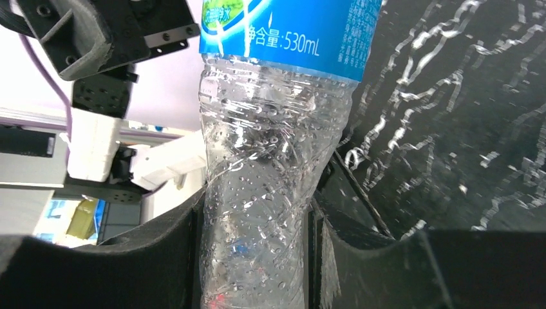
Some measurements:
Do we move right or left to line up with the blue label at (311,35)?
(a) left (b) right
b
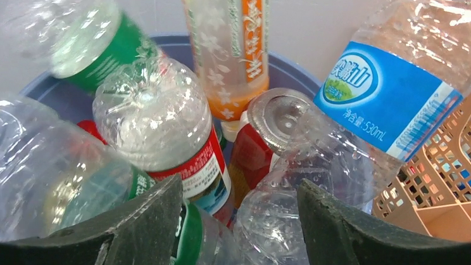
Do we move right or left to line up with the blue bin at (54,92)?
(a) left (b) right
a
